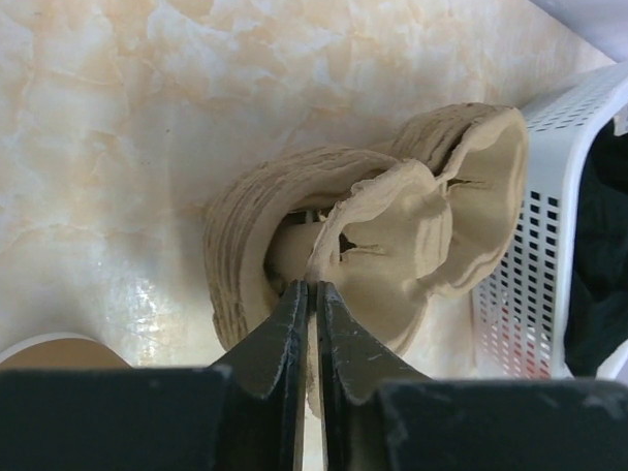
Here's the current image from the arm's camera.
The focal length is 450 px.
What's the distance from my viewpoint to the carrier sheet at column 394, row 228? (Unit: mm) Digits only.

201

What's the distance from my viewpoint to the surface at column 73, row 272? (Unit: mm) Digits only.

198

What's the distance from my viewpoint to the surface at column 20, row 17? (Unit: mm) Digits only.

162

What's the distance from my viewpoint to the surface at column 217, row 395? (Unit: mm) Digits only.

32

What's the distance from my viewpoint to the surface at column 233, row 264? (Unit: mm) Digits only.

175

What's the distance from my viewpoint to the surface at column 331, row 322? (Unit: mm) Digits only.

103

